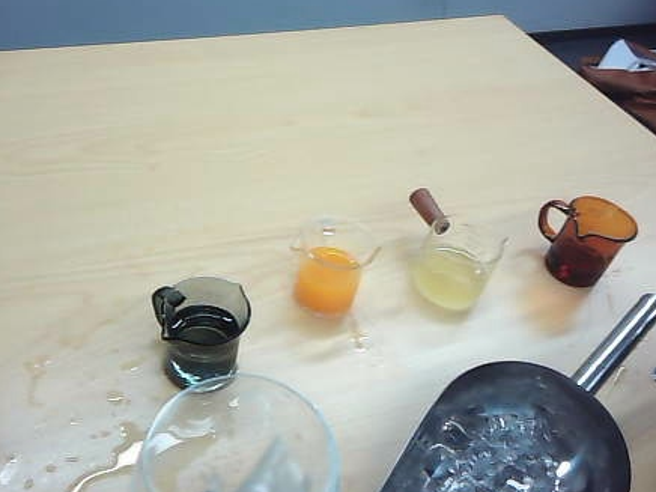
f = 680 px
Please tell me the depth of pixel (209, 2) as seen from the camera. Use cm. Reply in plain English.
Relative to the camera, pixel (209, 2) sits at a depth of 196.0 cm.
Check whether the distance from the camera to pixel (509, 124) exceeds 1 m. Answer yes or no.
No
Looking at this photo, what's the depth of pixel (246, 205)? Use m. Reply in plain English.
In this image, the depth of pixel (246, 205) is roughly 0.622 m.
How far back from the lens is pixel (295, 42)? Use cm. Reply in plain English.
Looking through the camera, pixel (295, 42) is about 86.8 cm away.
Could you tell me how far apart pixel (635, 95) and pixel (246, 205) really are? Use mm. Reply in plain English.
The Euclidean distance from pixel (635, 95) to pixel (246, 205) measures 2308 mm.
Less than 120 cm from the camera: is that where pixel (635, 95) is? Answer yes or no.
No
